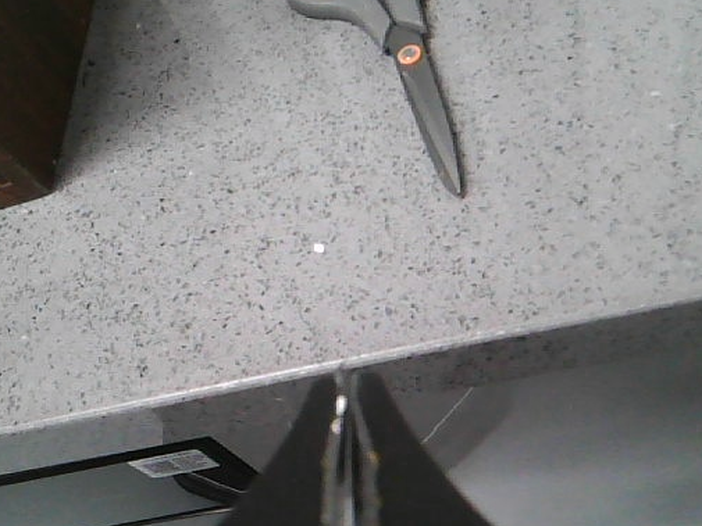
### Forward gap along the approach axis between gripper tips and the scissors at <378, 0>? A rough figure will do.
0.26 metres

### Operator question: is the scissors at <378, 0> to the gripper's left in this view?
No

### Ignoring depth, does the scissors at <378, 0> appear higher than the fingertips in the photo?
Yes

